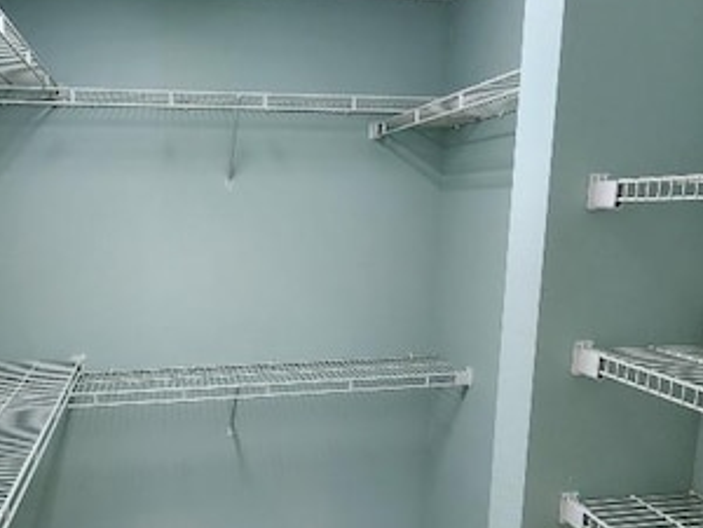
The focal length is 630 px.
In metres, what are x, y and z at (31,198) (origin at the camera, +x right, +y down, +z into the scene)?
(-1.05, -0.21, 1.96)

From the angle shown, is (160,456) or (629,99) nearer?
(629,99)

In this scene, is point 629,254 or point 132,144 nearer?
point 629,254

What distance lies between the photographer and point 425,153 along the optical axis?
238 cm

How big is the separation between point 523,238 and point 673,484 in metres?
0.59

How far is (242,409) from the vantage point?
2.25m

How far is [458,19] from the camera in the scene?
7.57 feet

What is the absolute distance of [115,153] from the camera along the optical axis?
203 cm

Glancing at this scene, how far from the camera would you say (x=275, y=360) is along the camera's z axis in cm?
227

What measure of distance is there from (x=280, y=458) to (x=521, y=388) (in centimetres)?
132

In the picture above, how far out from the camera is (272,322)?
88.6 inches

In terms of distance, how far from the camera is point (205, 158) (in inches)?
83.7

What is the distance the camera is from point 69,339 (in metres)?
2.03

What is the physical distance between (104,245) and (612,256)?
60.5 inches

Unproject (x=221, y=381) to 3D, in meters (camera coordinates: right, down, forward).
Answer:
(-0.46, 0.42, 2.11)

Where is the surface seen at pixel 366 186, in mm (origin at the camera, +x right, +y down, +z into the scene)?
(33, -258, 2322)

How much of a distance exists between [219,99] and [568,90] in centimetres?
122

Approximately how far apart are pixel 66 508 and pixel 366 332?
1285 millimetres

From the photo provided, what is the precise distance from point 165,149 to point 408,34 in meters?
0.93

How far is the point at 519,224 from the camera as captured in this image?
4.21 feet

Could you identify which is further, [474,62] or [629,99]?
[474,62]
